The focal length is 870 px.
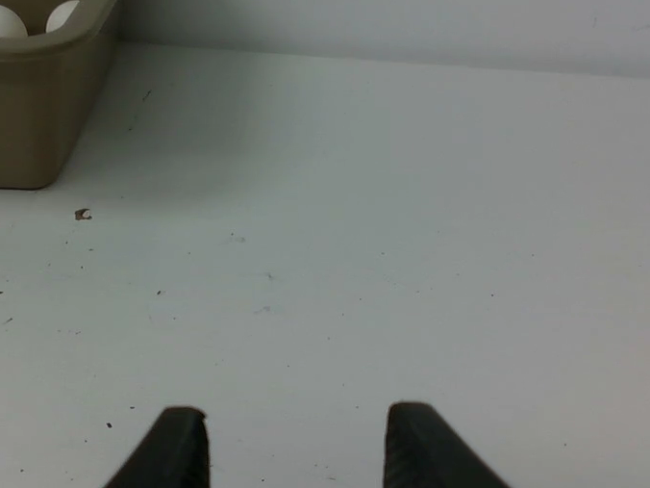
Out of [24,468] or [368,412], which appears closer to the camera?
[24,468]

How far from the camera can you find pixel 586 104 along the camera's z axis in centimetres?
53.3

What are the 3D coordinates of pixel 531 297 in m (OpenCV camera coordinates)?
(0.088, 0.023, 0.381)

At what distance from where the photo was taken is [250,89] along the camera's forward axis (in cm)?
53.7

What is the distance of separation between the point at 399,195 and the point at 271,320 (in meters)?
0.116

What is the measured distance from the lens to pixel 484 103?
53.1 cm

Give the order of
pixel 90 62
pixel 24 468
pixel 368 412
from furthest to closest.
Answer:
pixel 90 62, pixel 368 412, pixel 24 468

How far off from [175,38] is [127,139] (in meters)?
0.135

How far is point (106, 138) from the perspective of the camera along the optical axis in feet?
1.576

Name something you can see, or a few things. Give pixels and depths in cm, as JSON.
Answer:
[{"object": "chip", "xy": [84, 215], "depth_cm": 41.8}]

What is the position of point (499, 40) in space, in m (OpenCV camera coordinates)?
(0.112, -0.131, 0.573)

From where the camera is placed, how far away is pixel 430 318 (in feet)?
1.205

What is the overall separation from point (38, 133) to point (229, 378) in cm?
15.7

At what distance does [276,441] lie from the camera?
308mm

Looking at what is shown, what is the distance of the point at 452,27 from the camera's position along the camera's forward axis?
56.9cm

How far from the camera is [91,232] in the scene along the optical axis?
407 millimetres

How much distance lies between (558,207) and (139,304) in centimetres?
21.2

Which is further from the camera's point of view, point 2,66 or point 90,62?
point 90,62
